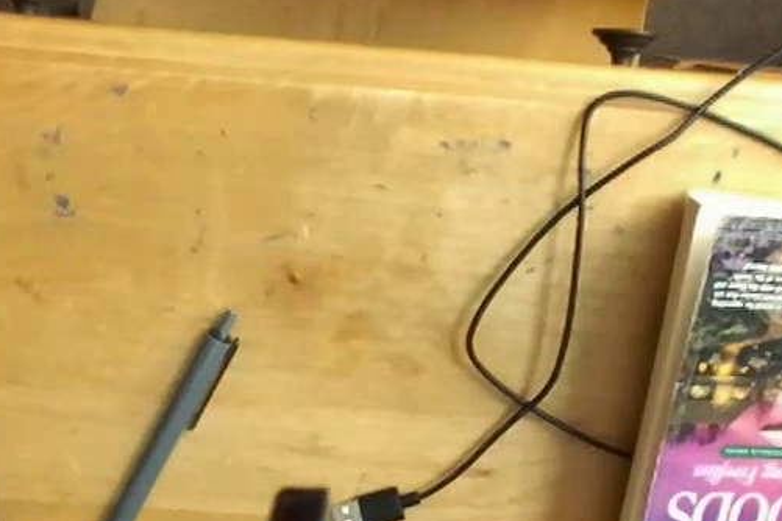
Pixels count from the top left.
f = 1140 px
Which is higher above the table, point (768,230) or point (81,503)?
Point (768,230)
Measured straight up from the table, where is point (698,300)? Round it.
5 centimetres
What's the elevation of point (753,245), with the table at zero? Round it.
5 centimetres
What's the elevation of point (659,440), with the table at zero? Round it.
5 centimetres
